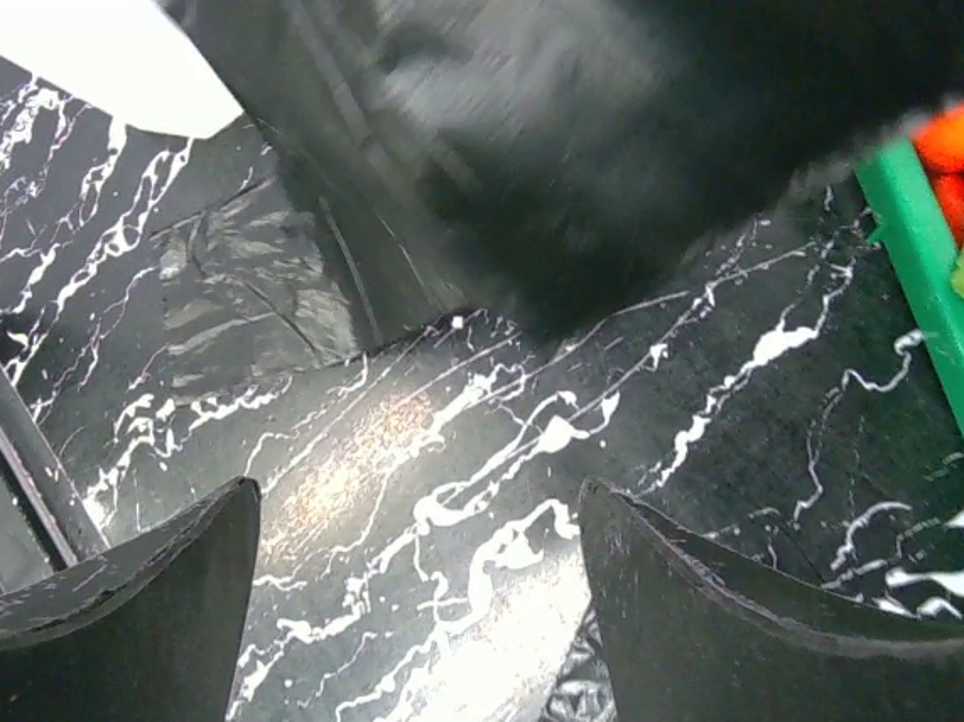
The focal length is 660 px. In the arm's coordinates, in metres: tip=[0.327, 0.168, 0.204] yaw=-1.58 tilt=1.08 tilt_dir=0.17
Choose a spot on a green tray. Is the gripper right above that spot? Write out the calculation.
Green tray: pixel (914, 231)
Spot straight below the gripper: (550, 514)
Error right in the picture ≈ 0.144 m
Error up in the picture ≈ 0.097 m
Picture right, in the arm's axes = (cos(yaw), sin(yaw)) = (cos(-1.58), sin(-1.58)) = (-0.009, -1.000)
Picture up, in the arm's axes = (-sin(yaw), cos(yaw)) = (1.000, -0.009)
Move = error right * picture right + error up * picture up = 0.144 * (-0.009, -1.000) + 0.097 * (1.000, -0.009) = (0.096, -0.145) m
Target = tip + move = (0.327, 0.168) + (0.096, -0.145) = (0.423, 0.023) m
Length of the move = sqrt(0.096^2 + (-0.145)^2) = 0.174 m
Lined up (within 0.02 m)? 0.174 >= 0.02, so no
